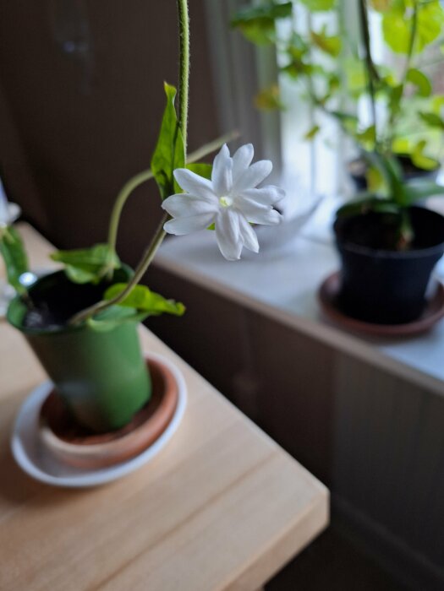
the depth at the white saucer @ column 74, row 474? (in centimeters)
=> Approx. 46.1 cm
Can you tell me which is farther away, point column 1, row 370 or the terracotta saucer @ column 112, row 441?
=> Point column 1, row 370
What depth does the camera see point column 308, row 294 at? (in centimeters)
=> Approx. 65.0 cm
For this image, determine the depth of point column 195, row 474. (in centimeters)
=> Approx. 46.2 cm
